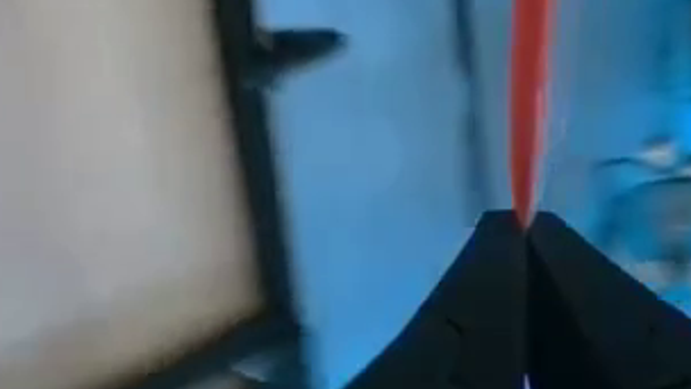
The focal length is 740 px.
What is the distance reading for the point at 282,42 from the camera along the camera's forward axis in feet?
1.44

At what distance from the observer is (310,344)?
48.9 cm

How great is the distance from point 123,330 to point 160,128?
110mm

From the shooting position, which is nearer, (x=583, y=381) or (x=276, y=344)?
(x=583, y=381)

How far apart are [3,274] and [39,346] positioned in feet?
0.14

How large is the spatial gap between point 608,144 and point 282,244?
2327 millimetres

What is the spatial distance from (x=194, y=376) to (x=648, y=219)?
2582 millimetres

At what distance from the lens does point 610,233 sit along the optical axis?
267.6 cm

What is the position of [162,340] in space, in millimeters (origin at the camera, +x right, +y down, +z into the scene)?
(-101, 80, 437)

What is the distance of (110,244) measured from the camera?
0.41 meters

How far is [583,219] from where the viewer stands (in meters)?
2.50

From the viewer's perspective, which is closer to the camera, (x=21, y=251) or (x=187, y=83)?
(x=21, y=251)

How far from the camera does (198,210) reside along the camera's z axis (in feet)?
1.45

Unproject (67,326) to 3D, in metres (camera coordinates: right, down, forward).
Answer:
(-0.139, 0.065, 0.400)

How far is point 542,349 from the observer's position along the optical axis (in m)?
0.08

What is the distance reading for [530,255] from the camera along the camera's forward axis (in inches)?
3.38

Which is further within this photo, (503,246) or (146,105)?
(146,105)

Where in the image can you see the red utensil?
(523, 183)
